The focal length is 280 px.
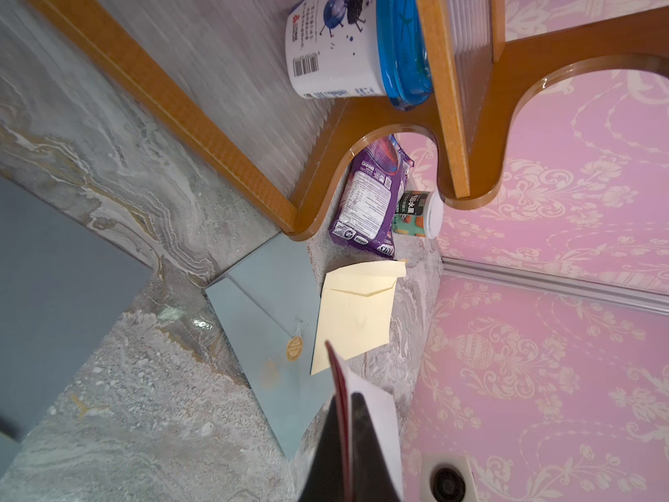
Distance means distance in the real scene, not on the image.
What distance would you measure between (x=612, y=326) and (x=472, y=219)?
15.53 inches

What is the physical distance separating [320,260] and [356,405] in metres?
0.241

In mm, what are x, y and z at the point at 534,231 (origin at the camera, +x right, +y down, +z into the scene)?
(411, -39, 554)

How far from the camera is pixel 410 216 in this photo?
0.418 meters

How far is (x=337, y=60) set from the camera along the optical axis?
7.56 inches

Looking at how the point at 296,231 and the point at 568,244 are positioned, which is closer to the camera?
the point at 296,231

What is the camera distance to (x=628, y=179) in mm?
374

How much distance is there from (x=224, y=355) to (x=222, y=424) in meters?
0.057

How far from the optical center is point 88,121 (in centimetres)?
15.0

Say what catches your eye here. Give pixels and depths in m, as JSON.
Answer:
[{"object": "white tub", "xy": [332, 56], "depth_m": 0.194}]

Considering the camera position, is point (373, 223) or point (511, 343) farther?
point (511, 343)

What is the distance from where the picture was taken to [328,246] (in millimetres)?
333

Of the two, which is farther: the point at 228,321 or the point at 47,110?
the point at 228,321

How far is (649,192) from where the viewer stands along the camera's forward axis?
0.378m

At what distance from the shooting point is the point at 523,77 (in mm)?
200

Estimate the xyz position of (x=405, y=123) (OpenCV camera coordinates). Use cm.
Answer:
(6.3, -10.5, 24.2)

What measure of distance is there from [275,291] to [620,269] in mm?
707

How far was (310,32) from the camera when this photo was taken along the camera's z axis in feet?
0.656
